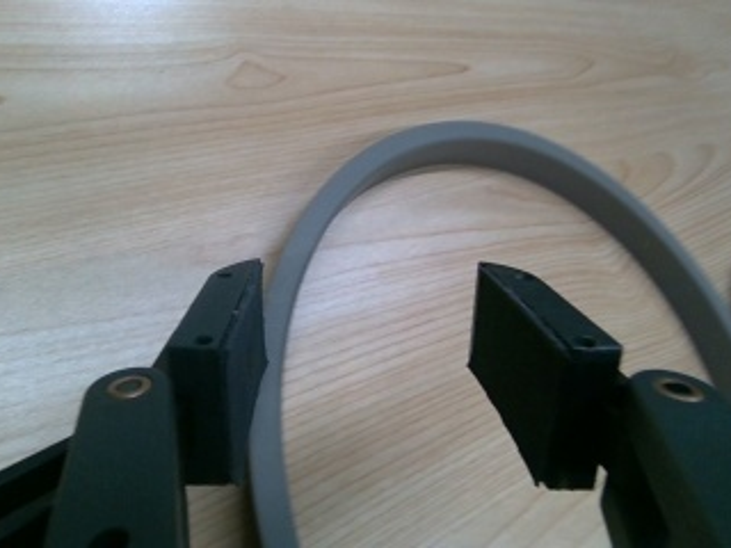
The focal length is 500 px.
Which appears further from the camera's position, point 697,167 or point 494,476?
point 697,167

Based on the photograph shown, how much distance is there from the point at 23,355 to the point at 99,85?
3.07 inches

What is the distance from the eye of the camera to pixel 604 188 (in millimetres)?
214

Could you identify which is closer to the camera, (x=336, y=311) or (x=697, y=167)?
(x=336, y=311)

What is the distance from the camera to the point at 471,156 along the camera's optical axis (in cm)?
19.3

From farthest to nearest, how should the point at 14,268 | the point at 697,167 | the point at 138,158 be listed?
the point at 697,167 → the point at 138,158 → the point at 14,268

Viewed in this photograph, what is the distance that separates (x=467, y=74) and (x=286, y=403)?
0.163 m

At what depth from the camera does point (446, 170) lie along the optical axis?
7.40 inches

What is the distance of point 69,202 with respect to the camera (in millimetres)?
119

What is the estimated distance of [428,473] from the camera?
0.138 meters

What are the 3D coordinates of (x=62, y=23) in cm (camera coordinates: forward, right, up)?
(13.6, -8.8, 7.2)

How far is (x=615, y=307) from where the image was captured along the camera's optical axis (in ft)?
0.668

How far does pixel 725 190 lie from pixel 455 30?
0.592ft

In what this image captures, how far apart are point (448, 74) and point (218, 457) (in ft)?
0.611

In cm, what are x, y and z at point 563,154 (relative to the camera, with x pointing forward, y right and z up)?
(20.8, 8.0, 4.9)

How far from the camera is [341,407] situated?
13.3 cm

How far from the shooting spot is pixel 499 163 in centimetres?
19.9
